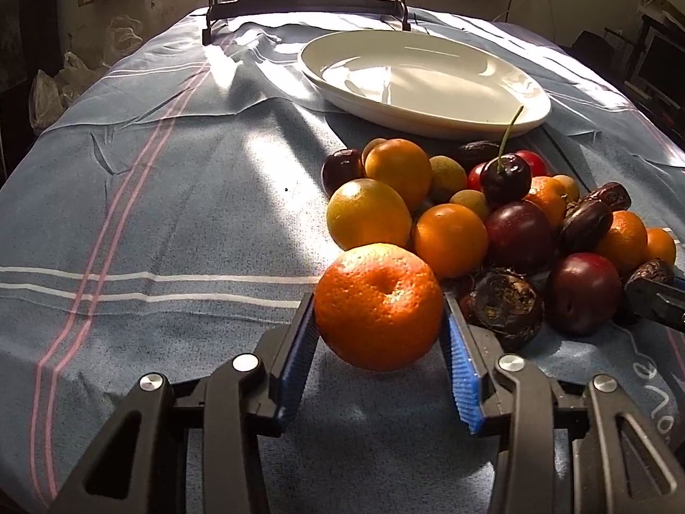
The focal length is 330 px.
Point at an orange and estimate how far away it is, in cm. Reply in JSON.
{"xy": [379, 300], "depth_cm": 9.7}
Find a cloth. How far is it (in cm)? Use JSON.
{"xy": [159, 226], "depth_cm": 16.1}
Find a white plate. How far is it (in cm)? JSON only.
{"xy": [417, 83], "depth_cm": 32.3}
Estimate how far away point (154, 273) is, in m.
0.139
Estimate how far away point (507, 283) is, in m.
0.138
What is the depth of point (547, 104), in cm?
26.9
